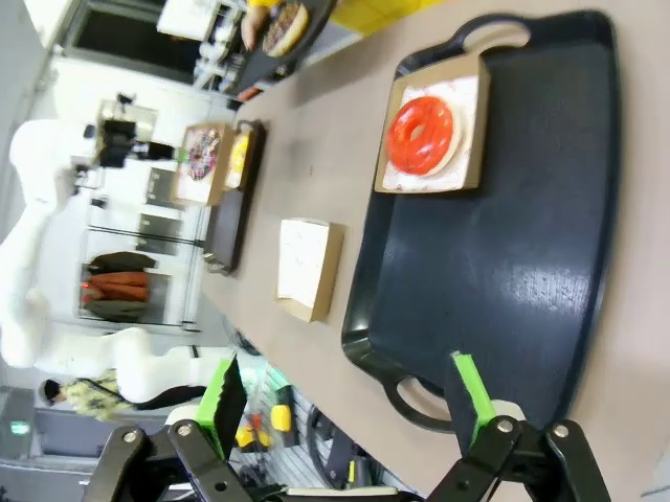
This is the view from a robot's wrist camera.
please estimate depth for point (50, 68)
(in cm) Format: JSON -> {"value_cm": 306.0}
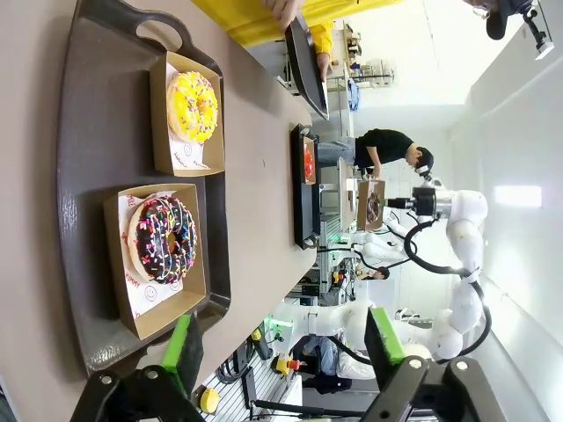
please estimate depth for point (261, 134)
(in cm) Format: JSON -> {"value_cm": 69.8}
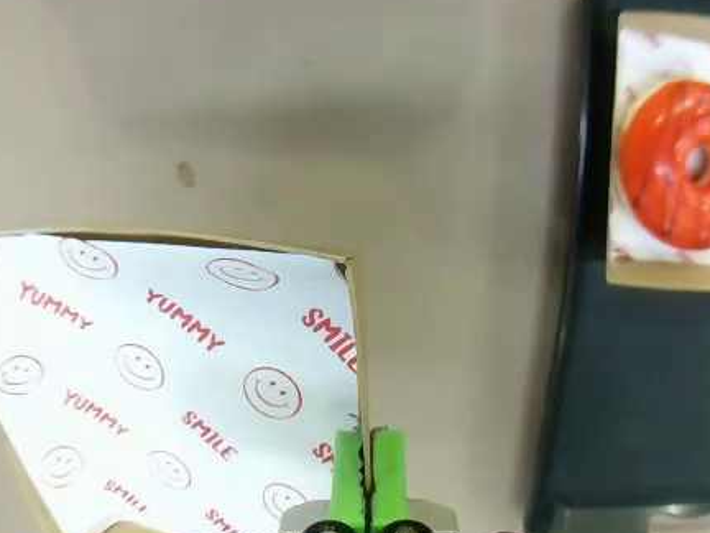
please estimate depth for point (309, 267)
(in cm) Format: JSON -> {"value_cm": 14.1}
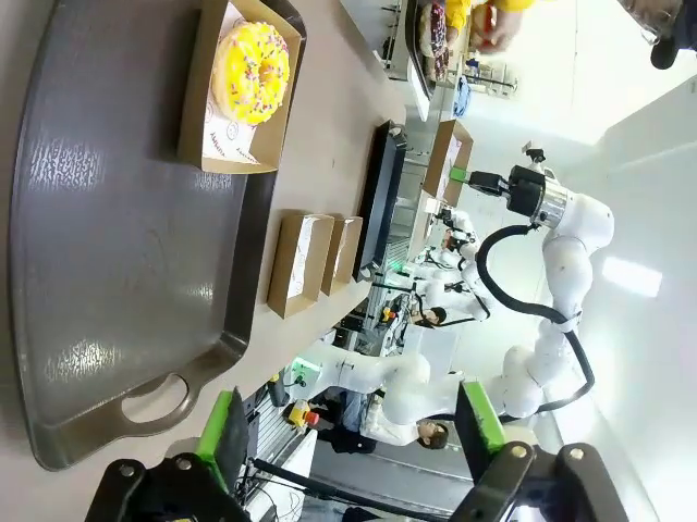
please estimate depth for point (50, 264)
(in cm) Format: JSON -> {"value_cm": 19.5}
